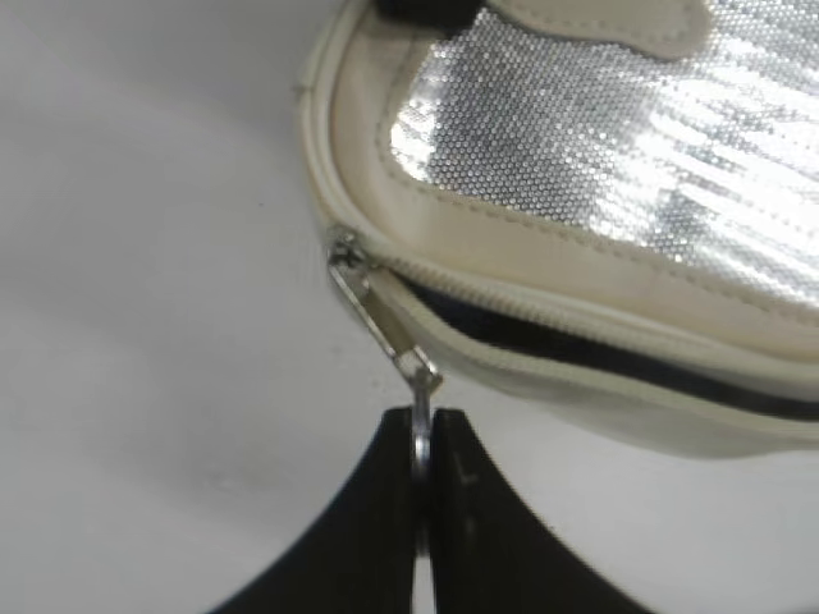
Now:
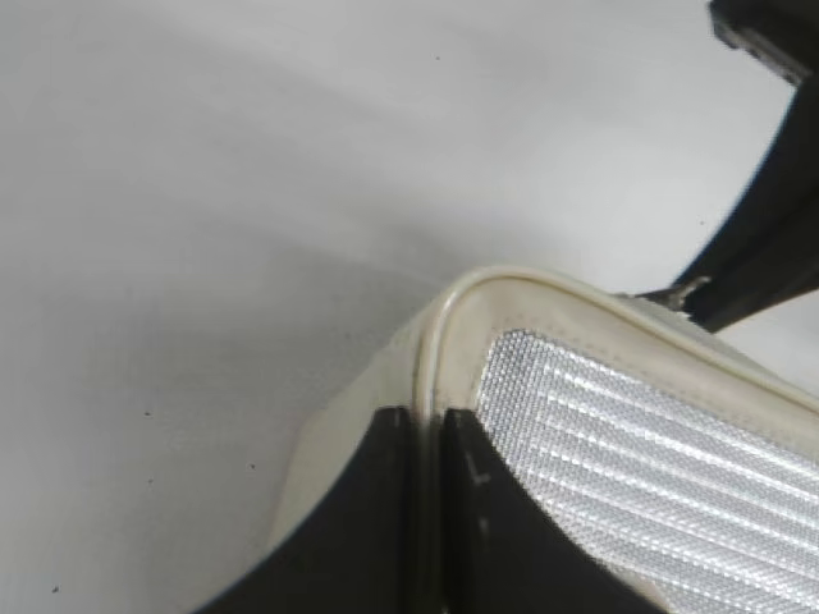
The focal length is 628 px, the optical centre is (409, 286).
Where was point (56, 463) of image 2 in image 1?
[256, 30]
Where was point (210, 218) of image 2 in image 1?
out of view
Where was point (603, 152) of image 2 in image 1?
out of view
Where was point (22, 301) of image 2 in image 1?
out of view
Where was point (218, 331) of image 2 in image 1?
out of view
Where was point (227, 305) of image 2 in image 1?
out of view
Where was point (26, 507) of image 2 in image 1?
[235, 60]
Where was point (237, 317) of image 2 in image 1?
out of view
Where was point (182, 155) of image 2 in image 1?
out of view
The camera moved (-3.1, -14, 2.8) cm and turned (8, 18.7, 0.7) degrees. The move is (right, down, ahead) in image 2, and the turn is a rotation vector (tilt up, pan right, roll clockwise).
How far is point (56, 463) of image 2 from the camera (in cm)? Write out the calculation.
Same point in image 1: (256, 30)
Lens distortion: small
Corrected for the turn = (256, 30) rotated by (-8, -18.7, -0.7) degrees = (22, 102)
Shift in y = 102 - 463 = -361 px
Pixels from centre = 102 - 286 = -184 px
Depth = (focal length * move down - pixels from centre * move ahead) / shift = (628 * (-14) - (-184) * 2.8) / (-361) = (-8792 - (-515.2)) / (-361) = -8276.8 / (-361) = 22.9 cm
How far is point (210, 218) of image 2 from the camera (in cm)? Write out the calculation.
Same point in image 1: out of view, so can't triangulate
Depth: about 27.3 cm
